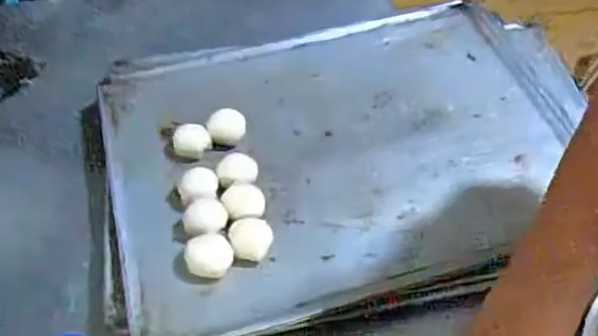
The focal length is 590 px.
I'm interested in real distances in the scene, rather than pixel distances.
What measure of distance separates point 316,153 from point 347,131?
4.3 centimetres

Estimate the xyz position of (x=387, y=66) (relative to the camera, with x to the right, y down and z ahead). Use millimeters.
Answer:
(101, -115, 666)

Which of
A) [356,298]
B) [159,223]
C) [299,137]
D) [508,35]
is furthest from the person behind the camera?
[508,35]

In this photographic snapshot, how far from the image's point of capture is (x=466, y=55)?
0.669 metres

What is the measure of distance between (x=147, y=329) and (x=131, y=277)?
0.162 feet

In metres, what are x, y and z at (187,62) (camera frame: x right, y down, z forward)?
(-0.123, -0.116, 0.659)

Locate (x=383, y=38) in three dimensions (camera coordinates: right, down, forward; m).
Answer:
(0.099, -0.151, 0.690)

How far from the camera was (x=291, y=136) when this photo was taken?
612mm

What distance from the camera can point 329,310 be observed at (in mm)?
493

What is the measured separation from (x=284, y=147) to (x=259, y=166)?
3.9 cm

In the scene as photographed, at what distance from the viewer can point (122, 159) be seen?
23.08 inches

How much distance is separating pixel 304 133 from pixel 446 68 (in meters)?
0.183

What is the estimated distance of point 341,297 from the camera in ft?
1.631

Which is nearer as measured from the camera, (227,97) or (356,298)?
(356,298)

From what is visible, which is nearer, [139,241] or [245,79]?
[139,241]

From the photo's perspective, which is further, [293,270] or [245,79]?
[245,79]

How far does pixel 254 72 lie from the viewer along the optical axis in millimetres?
654

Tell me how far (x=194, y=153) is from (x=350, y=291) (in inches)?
8.18

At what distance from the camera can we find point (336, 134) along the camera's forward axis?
0.613 m

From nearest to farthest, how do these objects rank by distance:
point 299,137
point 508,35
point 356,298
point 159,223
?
point 356,298 → point 159,223 → point 299,137 → point 508,35

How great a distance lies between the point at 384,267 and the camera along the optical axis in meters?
0.516

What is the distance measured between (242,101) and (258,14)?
285mm

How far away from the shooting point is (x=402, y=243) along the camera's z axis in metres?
0.533
